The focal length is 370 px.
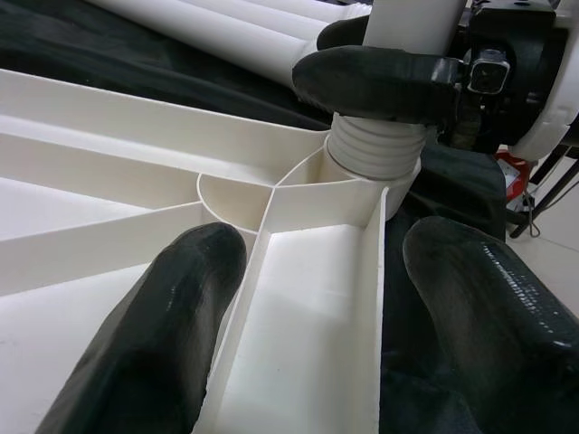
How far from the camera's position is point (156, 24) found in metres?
0.32

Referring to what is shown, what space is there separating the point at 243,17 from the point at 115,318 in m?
0.33

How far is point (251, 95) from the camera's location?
0.28 m

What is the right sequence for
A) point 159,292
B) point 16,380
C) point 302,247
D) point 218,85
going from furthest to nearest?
point 218,85 → point 302,247 → point 16,380 → point 159,292

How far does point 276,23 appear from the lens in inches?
12.60

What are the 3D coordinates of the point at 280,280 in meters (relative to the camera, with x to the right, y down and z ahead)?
(-0.007, 0.029, 0.165)

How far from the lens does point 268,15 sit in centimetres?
32.9

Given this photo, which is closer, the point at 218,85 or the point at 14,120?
the point at 14,120

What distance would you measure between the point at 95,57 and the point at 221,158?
0.17 meters

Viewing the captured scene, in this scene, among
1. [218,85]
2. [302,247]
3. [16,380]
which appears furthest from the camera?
[218,85]

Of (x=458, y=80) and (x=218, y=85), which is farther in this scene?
(x=218, y=85)

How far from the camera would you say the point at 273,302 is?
6.18 inches

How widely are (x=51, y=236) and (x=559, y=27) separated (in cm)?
20.2

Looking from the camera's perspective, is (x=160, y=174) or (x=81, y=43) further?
(x=81, y=43)

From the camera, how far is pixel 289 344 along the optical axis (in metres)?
0.14

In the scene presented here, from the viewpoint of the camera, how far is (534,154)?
0.459ft

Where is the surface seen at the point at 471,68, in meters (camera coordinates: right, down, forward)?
(0.062, -0.052, 0.129)

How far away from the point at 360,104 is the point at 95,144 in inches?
6.04

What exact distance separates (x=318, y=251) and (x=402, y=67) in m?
0.09

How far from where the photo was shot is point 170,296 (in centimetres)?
6.4

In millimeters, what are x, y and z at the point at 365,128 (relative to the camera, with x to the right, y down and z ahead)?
(31, -38, 161)

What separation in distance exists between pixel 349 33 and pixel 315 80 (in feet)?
0.15

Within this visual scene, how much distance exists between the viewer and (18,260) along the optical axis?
14.4 cm
